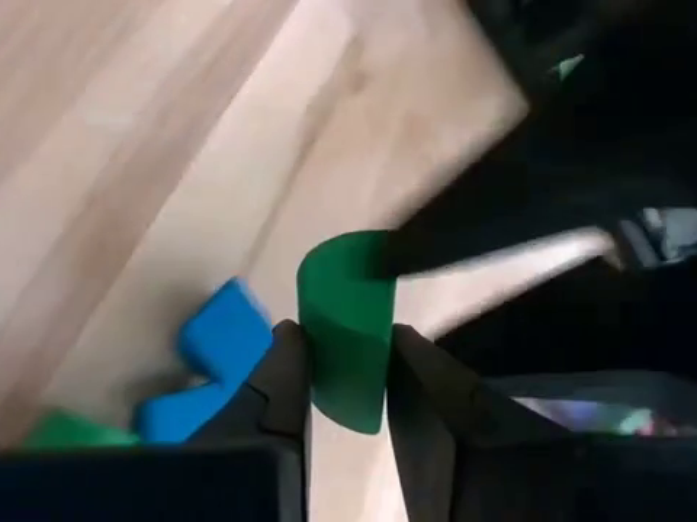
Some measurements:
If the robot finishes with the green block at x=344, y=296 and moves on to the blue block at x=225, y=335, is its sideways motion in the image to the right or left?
left

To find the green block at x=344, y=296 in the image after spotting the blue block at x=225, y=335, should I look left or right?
right

